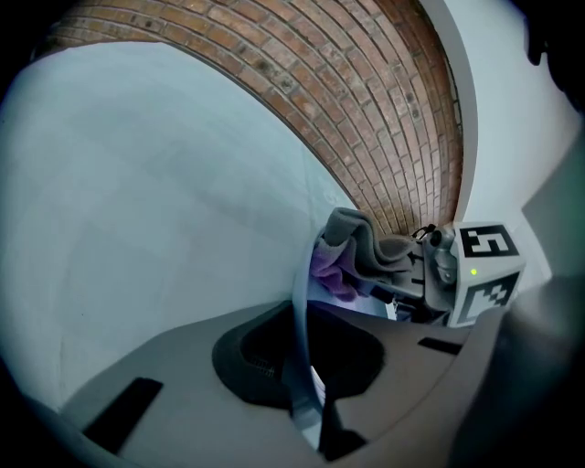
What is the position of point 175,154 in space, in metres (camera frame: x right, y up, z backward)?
(-0.104, 0.068, -0.088)

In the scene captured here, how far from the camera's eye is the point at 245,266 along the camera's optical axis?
0.11 metres

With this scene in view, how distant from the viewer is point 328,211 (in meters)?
0.30

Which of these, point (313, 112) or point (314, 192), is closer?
point (314, 192)

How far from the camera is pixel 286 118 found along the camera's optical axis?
1.314 feet

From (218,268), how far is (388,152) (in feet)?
2.33

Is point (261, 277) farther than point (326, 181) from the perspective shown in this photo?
No

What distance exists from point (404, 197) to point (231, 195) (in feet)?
3.00

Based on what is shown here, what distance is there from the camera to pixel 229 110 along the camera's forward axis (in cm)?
17.5

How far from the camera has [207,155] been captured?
0.375 ft

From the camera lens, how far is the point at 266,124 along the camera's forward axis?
25.6cm

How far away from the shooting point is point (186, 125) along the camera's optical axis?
0.10 meters

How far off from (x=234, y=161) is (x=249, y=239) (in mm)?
96

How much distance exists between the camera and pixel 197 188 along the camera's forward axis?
0.10 metres

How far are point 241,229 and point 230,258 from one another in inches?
1.12

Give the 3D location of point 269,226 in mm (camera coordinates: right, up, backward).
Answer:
(-26, 6, -145)

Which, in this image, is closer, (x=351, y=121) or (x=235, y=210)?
(x=235, y=210)
